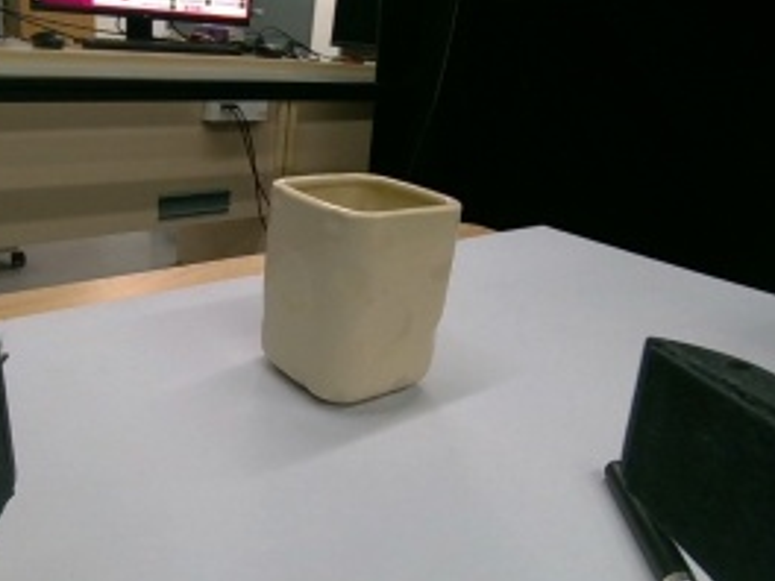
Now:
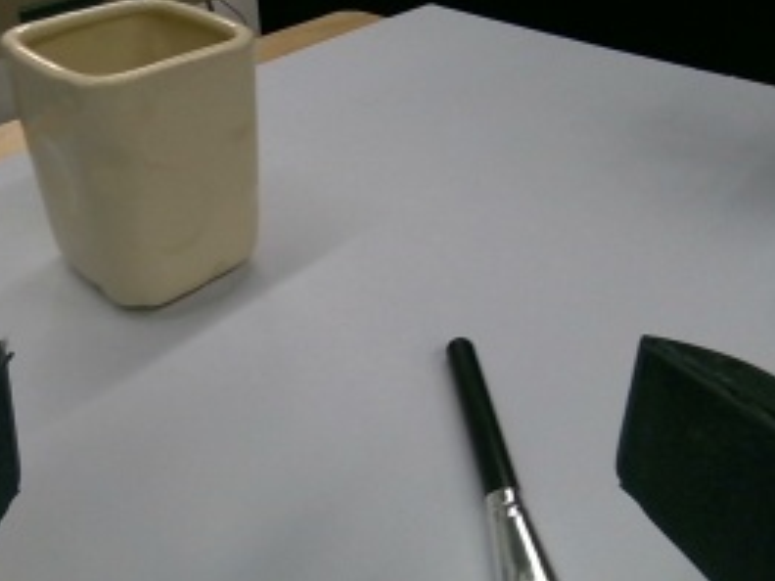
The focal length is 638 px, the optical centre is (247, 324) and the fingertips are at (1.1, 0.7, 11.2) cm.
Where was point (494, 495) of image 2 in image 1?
[671, 577]
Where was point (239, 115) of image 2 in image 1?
[443, 261]
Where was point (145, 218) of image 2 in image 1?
[362, 325]
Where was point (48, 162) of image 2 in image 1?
[288, 276]
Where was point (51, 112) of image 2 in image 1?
[307, 237]
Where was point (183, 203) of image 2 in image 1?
[390, 320]
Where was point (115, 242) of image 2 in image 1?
[334, 340]
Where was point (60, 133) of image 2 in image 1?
[310, 253]
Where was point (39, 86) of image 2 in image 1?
[304, 217]
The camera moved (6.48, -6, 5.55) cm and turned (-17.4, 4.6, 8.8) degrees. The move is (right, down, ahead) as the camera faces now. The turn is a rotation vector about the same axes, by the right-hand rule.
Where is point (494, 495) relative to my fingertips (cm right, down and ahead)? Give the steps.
Match in image 1: (671, 577)
Lens distortion: small
Corrected for the turn = (671, 577) rotated by (17.4, -4.6, -8.8) degrees = (597, 309)
Shift in y = 309 - 495 = -186 px
Pixels from centre = 309 - 324 = -15 px
Depth = (focal length * move down - pixels from centre * move ahead) / shift = (638 * (-6) - (-15) * 5.55) / (-186) = (-3828 - (-83.25)) / (-186) = -3744.75 / (-186) = 20.1 cm
Right of the camera = (x - centre x) * depth / focal length = (494 - 247) * 20.1 / 638 = 7.8 cm
Down from the camera = (y - centre y) * depth / focal length = (495 - 324) * 20.1 / 638 = 5.4 cm
From the fingertips = (right, down, depth) - fingertips = (7.8, 5.4, 20.1) - (1.1, 0.7, 11.2) = (6.7, 4.7, 8.9) cm
Would closing now pinch that exact spot? no
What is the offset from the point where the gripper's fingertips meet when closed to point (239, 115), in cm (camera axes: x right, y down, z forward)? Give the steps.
Match in image 1: (443, 261)
Lens distortion: small
Corrected for the turn = (443, 261) rotated by (17.4, -4.6, -8.8) degrees = (374, 29)
Shift in x = 374 - 239 = 135 px
Pixels from centre = 374 - 247 = 127 px
Depth = (focal length * move right - pixels from centre * move ahead) / shift = (638 * 6.48 - 127 * 5.55) / 135 = (4134.24 - 704.85) / 135 = 3429.39 / 135 = 25.4 cm
Right of the camera = (x - centre x) * depth / focal length = (239 - 247) * 25.4 / 638 = -0.3 cm
Down from the camera = (y - centre y) * depth / focal length = (115 - 324) * 25.4 / 638 = -8.3 cm
From the fingertips = (right, down, depth) - fingertips = (-0.3, -8.3, 25.4) - (1.1, 0.7, 11.2) = (-1.4, -9.0, 14.2) cm
Would closing now pinch that exact spot? no
